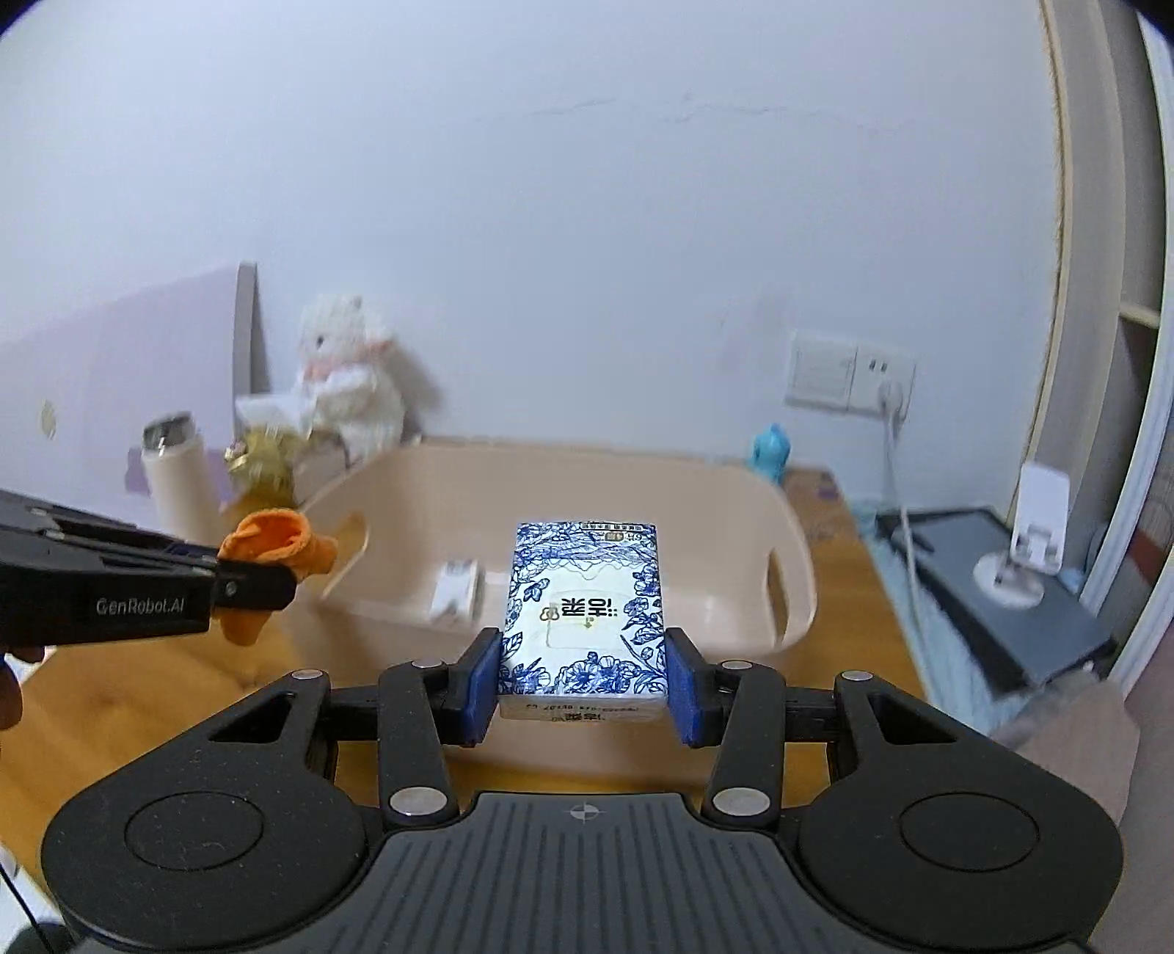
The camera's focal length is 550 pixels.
Is the 0.03 m opening of the gripper wide enough for the blue-patterned packet? Reply YES or NO. Answer: NO.
The small blue toy is the goal; which way does the white bottle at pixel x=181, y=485 move relative to the camera: farther or closer? Answer: Farther.
is the white bottle left or right of the blue-patterned packet in this picture? Answer: Left.
To put the beige plastic bin at pixel x=735, y=561 where the white bottle is, should it go right or left in the photo? Answer: Left.
